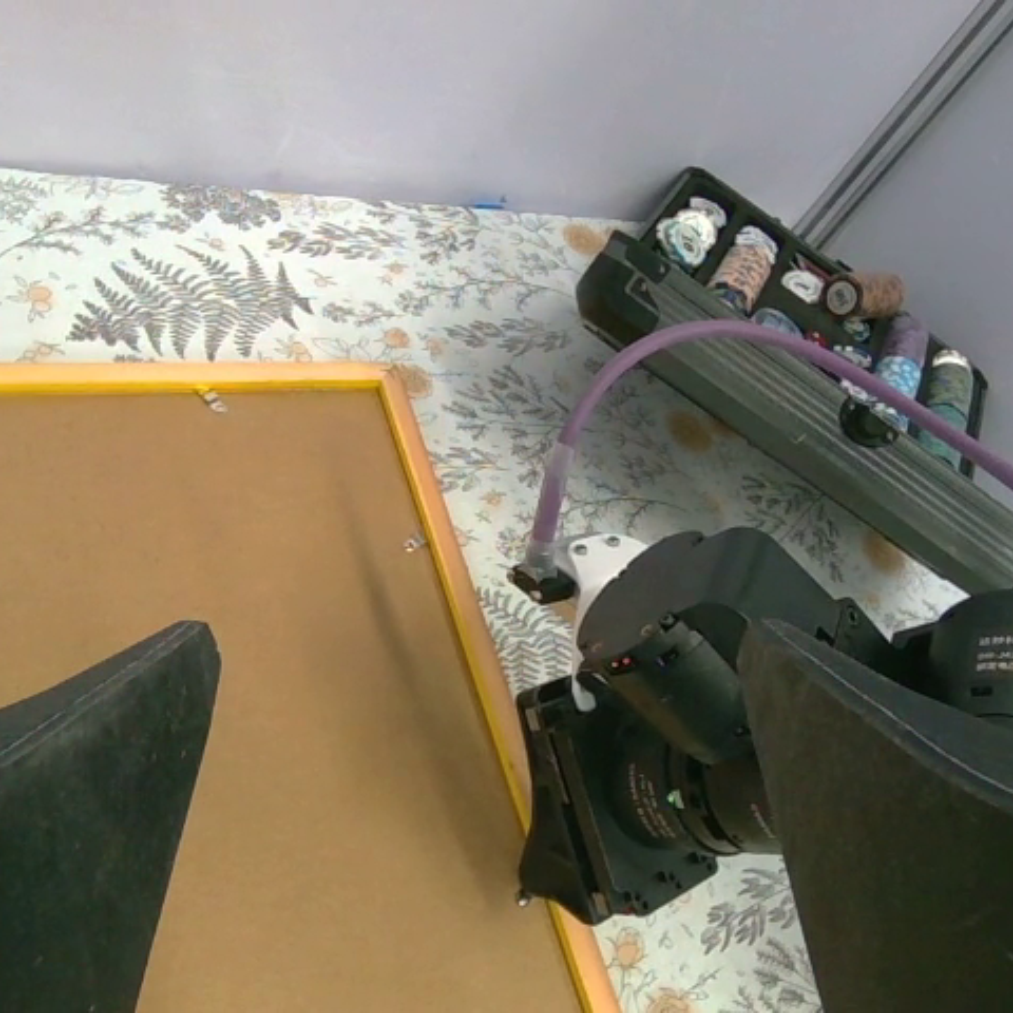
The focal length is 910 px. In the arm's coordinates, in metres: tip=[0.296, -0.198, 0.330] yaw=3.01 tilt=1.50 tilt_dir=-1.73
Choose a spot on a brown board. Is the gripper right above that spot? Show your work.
Brown board: pixel (72, 507)
Spot straight below the gripper: (205, 957)
Error right in the image ≈ -0.106 m
Error up in the image ≈ 0.206 m
Image right, in the arm's axes = (cos(yaw), sin(yaw)) = (cos(3.01), sin(3.01)) = (-0.991, 0.131)
Image up, in the arm's axes = (-sin(yaw), cos(yaw)) = (-0.131, -0.991)
Move = error right × image right + error up × image up = -0.106 × (-0.991, 0.131) + 0.206 × (-0.131, -0.991) = (0.078, -0.218) m
Target = tip + move = (0.296, -0.198) + (0.078, -0.218) = (0.374, -0.416) m
Length of the move = √(0.078² + (-0.218)²) = 0.232 m
Lined up (within 0.02 m)? 0.232 ≥ 0.02, so no
